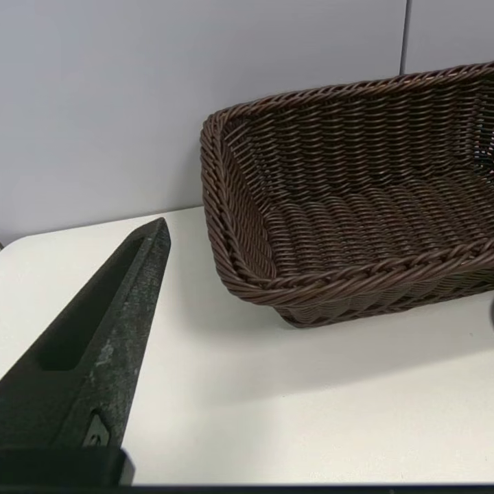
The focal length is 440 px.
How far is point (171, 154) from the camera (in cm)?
39.8
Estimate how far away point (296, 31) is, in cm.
33.9
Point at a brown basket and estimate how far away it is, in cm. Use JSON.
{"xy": [367, 175], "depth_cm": 42.0}
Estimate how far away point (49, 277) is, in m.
0.400
